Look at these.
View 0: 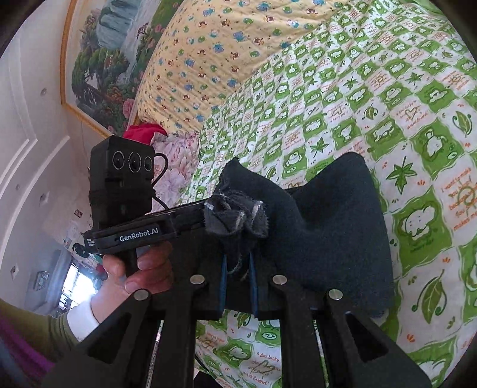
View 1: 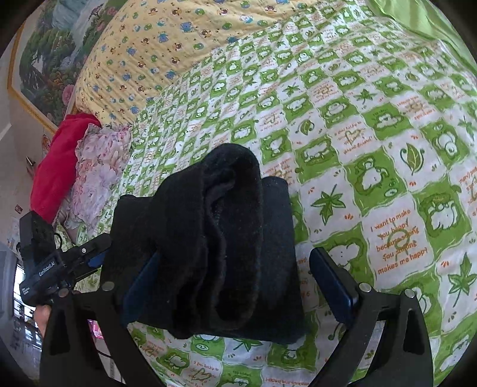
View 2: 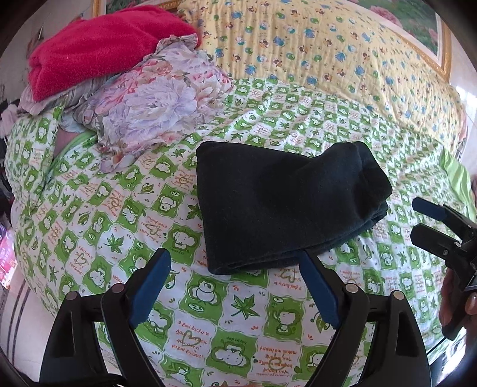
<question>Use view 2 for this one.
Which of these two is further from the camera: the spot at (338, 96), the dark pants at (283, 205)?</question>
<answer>the spot at (338, 96)</answer>
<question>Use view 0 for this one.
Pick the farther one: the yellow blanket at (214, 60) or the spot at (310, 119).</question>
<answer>the yellow blanket at (214, 60)</answer>
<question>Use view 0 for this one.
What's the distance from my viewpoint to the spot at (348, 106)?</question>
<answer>about 7 inches</answer>
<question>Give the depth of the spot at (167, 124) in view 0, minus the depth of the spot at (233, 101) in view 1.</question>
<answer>17 inches</answer>
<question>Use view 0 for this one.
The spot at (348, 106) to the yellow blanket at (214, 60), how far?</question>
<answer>about 19 inches</answer>
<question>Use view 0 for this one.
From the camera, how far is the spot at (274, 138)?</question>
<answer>about 12 inches</answer>
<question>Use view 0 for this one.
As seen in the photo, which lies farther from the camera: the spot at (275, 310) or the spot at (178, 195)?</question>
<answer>the spot at (178, 195)</answer>
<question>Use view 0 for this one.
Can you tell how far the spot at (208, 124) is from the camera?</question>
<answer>about 26 inches</answer>
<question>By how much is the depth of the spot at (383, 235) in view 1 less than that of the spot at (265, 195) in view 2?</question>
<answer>4 inches</answer>
